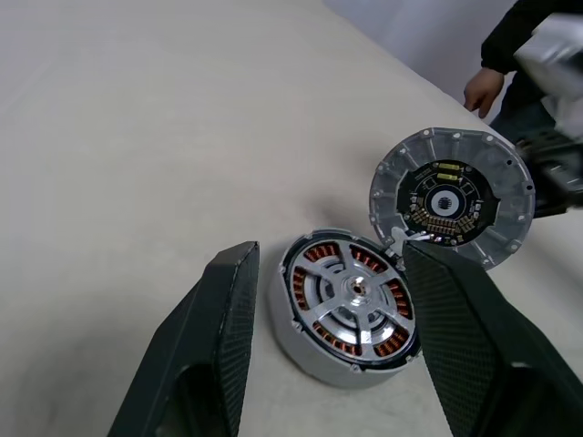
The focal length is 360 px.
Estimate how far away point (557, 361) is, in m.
0.06
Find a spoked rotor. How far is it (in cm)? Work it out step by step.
Location: (351, 298)
Edges: (298, 254), (405, 344)
Apparent size = sqrt((405 - 298)^2 + (344 - 254)^2) = 140 px
True size ≈ 7.0 cm
Depth = focal length * true size / apparent size = 360 * 7.0 / 140 = 18.0 cm
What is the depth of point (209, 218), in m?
0.22
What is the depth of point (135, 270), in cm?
17.7
